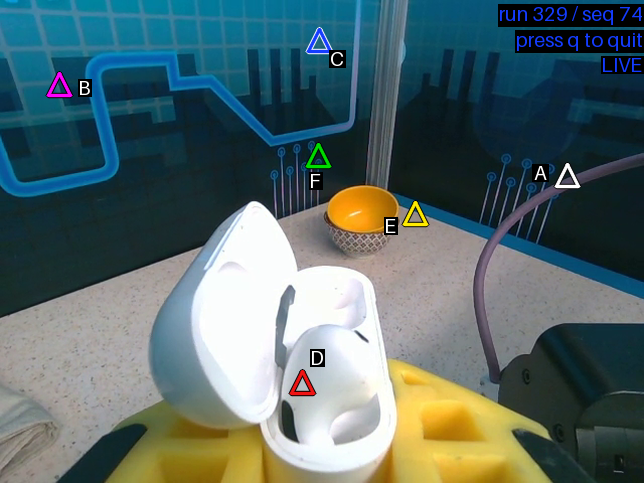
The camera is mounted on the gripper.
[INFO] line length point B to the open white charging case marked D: 53.3 centimetres
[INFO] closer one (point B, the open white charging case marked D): The open white charging case marked D
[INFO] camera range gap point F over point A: 14.1 centimetres
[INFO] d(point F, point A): 43.7 centimetres
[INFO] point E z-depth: 79.0 centimetres
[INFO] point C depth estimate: 68.0 centimetres
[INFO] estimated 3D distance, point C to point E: 36.8 centimetres
